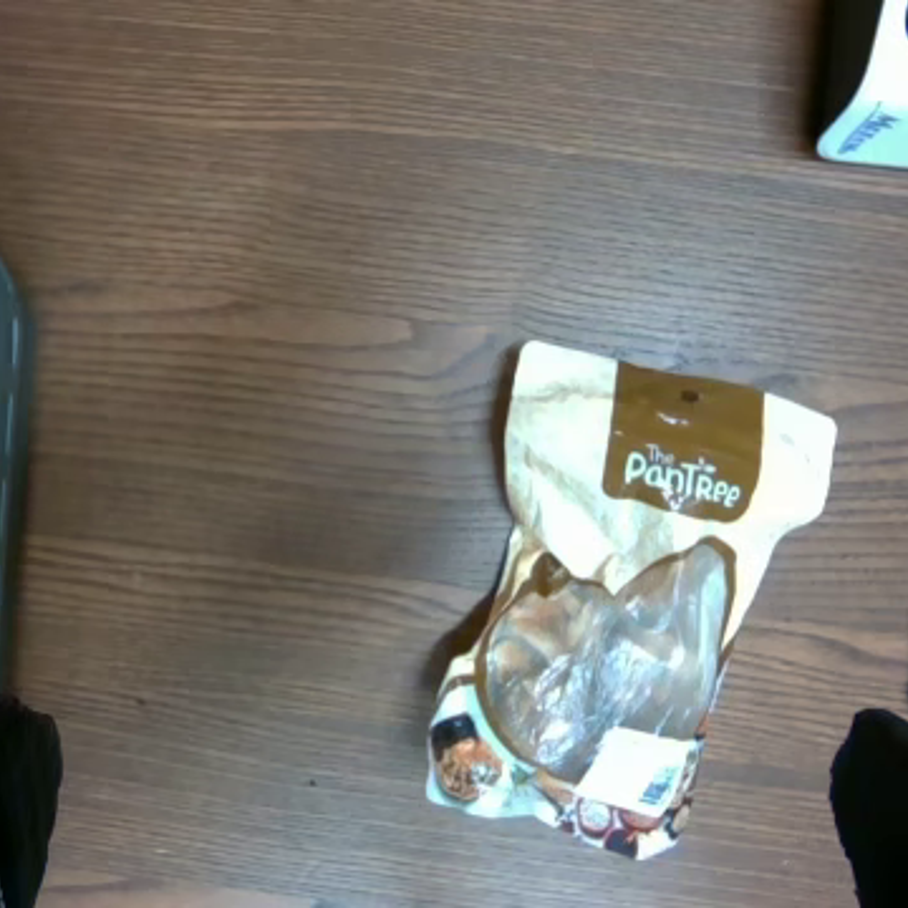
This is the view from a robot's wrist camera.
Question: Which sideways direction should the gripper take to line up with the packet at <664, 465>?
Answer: Right.

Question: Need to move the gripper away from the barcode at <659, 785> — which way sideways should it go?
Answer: Left.

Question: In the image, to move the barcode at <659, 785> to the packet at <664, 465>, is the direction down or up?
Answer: Up.

